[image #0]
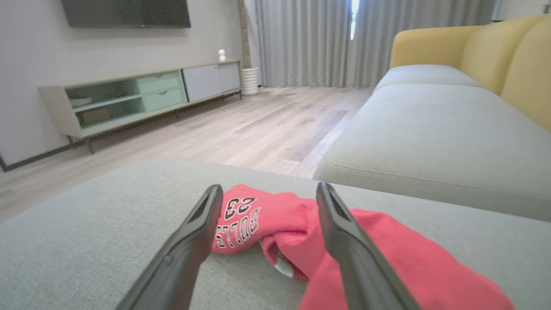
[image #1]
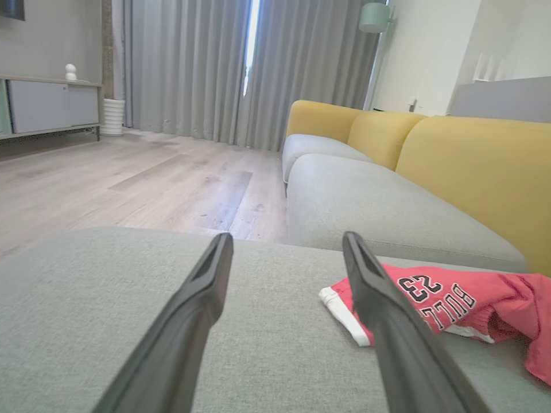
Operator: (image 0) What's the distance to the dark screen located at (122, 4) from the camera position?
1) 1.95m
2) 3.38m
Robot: 1
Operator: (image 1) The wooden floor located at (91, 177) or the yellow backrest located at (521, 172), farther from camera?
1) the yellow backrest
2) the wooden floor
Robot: 2
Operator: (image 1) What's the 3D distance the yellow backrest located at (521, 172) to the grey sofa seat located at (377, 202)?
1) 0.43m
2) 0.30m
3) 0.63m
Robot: 1
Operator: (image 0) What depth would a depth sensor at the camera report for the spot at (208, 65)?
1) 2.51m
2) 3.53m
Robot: 1
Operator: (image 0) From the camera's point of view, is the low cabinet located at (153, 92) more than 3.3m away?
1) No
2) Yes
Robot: 1
